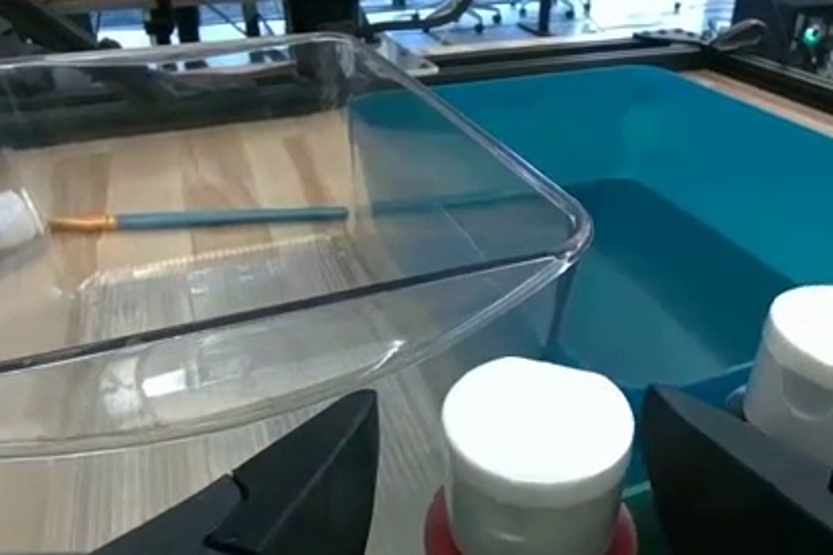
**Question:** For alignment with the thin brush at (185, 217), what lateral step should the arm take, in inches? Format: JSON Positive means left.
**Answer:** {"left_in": 6.5}

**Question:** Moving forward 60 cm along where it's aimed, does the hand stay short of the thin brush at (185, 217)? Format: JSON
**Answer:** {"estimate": false}

